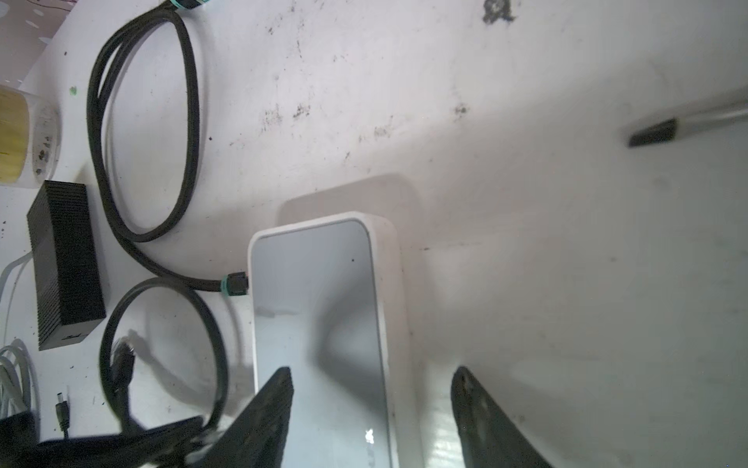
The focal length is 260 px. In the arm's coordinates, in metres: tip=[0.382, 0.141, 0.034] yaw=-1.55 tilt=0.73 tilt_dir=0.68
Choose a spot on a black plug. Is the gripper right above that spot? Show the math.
Black plug: at (63, 408)
Where the gripper would land: (371, 380)
Gap right in the image ≈ -0.380 m
Gap up in the image ≈ -0.108 m
Image right, in the arm's axes = (cos(yaw), sin(yaw)) = (cos(-1.55), sin(-1.55)) = (0.021, -1.000)
Image up, in the arm's axes = (-sin(yaw), cos(yaw)) = (1.000, 0.021)
Move = gap right * image right + gap up * image up = -0.380 * (0.021, -1.000) + (-0.108) * (1.000, 0.021) = (-0.116, 0.378) m
Goal = tip + move = (0.382, 0.141) + (-0.116, 0.378) = (0.266, 0.519) m
Length of the move = sqrt((-0.116)^2 + 0.378^2) = 0.395 m
Lined up (within 0.02 m)? 0.395 >= 0.02, so no
